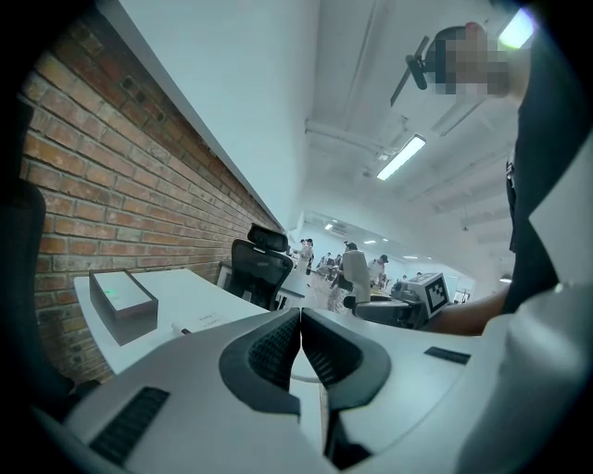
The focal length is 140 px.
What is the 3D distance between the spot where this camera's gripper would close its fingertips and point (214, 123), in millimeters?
758

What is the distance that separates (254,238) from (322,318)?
106.5 cm

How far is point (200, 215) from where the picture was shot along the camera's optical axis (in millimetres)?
771

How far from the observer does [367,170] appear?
8.436 ft

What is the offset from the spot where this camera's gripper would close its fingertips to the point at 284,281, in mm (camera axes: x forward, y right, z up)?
(1269, -155, -388)

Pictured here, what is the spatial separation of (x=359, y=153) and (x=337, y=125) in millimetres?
684

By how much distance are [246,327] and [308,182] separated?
147.73 inches

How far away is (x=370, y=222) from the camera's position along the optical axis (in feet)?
11.24

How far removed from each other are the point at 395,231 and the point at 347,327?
13.742ft

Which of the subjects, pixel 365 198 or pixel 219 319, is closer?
pixel 219 319

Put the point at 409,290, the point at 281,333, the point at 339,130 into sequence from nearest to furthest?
1. the point at 281,333
2. the point at 409,290
3. the point at 339,130

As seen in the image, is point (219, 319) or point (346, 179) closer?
point (219, 319)

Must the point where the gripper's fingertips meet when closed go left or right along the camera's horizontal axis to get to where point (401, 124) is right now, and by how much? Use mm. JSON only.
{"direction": "right", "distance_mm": 1261}

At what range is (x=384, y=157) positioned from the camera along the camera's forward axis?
182.6cm

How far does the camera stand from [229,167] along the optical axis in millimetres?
782

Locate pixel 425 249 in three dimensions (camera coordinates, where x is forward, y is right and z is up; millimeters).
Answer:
(3293, 3720, -322)

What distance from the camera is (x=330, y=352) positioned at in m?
0.07

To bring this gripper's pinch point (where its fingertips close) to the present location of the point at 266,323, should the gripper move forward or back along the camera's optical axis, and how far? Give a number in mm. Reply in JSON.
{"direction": "back", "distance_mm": 25}

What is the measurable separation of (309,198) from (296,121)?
7.170 ft

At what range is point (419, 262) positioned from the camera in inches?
155.69

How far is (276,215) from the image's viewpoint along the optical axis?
210.2 centimetres

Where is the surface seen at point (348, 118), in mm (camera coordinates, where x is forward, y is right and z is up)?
(1709, 768, 1881)

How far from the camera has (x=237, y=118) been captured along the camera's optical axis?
0.57m

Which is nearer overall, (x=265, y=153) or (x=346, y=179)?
(x=265, y=153)

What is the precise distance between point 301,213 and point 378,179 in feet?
7.01

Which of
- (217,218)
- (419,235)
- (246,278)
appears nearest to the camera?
(217,218)

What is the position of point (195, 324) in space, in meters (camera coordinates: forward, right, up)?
(0.312, -0.299, -0.249)
